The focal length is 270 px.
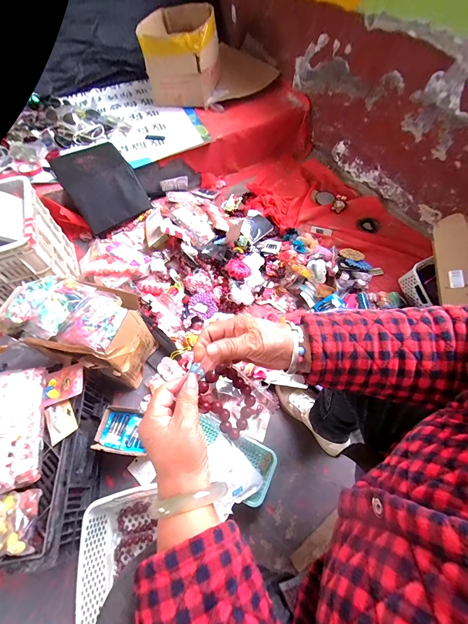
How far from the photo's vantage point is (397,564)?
0.577 ft

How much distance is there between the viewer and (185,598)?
20.0 centimetres

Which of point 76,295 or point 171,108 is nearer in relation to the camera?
point 76,295

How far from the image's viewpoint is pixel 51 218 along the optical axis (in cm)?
102.2

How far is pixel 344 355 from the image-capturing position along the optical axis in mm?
301

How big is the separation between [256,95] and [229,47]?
58.2cm

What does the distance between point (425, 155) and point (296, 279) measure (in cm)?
69.5

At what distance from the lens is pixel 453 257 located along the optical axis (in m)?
0.887

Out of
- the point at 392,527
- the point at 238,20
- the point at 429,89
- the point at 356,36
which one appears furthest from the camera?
the point at 238,20

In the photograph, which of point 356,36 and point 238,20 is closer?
point 356,36

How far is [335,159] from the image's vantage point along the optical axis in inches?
58.01

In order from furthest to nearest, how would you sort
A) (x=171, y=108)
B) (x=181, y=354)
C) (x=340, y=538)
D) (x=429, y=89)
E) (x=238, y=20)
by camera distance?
1. (x=238, y=20)
2. (x=171, y=108)
3. (x=429, y=89)
4. (x=181, y=354)
5. (x=340, y=538)

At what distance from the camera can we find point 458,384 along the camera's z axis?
0.294 metres

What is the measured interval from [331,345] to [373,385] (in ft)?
0.234

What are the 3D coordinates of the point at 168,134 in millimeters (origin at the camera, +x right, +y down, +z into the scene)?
(-325, -875, 1329)

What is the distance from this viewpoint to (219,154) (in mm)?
1373

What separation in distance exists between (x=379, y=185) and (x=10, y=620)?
1.838 meters

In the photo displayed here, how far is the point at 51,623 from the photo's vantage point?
0.583 metres

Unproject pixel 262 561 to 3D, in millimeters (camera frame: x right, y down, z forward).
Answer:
(65, 571, 618)

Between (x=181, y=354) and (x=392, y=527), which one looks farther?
(x=181, y=354)

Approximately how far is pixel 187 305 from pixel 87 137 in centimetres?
99.9

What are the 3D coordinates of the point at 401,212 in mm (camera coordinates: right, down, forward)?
(756, -450, 1216)

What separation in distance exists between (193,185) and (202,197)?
111 millimetres
